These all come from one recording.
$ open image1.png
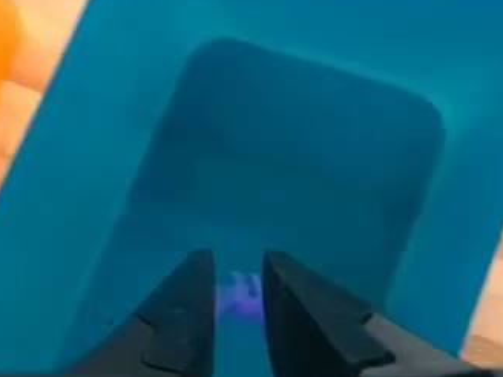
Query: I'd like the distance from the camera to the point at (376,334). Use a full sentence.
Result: The camera is separated from the point at (376,334) by 70 millimeters.
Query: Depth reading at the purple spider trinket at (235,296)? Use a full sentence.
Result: The range from the camera to the purple spider trinket at (235,296) is 189 millimeters.
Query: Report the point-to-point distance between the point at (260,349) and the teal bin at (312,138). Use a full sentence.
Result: The point at (260,349) and the teal bin at (312,138) are 82 millimeters apart.
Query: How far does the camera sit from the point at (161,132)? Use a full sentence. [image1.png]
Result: Relative to the camera, the point at (161,132) sits at a depth of 205 millimeters.
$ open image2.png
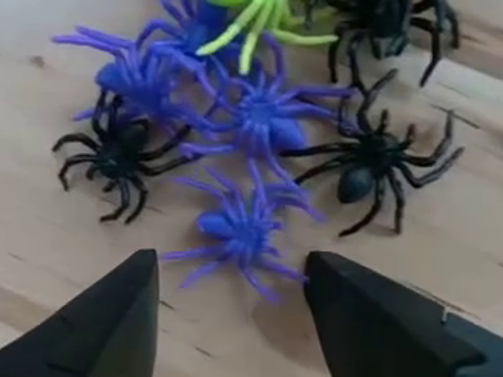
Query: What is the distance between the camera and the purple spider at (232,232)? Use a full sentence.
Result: The purple spider at (232,232) is at a depth of 111 millimeters.
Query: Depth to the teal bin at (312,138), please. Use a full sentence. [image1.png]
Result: The teal bin at (312,138) appears at a camera distance of 197 millimeters.
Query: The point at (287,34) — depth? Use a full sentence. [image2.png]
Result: The z-distance from the camera to the point at (287,34) is 97 millimeters.
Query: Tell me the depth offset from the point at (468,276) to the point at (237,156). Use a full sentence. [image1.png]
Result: The point at (237,156) is more remote from the camera than the point at (468,276) by 70 millimeters.
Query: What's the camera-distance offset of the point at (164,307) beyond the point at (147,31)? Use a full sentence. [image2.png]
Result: Along the optical axis, the point at (164,307) lies beyond the point at (147,31) by 20 millimeters.
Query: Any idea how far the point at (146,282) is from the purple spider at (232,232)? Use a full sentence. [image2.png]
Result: The direct distance between the point at (146,282) and the purple spider at (232,232) works out to 31 millimeters.
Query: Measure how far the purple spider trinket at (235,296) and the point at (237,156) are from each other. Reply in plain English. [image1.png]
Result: Straight-line distance, the purple spider trinket at (235,296) to the point at (237,156): 54 millimeters.
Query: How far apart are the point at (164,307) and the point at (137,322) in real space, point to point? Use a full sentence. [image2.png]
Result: The point at (164,307) and the point at (137,322) are 43 millimeters apart.
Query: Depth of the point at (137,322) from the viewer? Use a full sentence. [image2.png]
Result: The point at (137,322) is at a depth of 78 millimeters.
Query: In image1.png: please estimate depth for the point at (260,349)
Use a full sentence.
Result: Looking through the camera, the point at (260,349) is about 184 millimeters away.
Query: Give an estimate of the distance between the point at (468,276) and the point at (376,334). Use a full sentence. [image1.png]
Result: The estimated distance from the point at (376,334) to the point at (468,276) is 70 millimeters.
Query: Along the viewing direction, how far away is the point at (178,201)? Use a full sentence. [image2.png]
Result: Seen from the camera, the point at (178,201) lies at a depth of 112 millimeters.
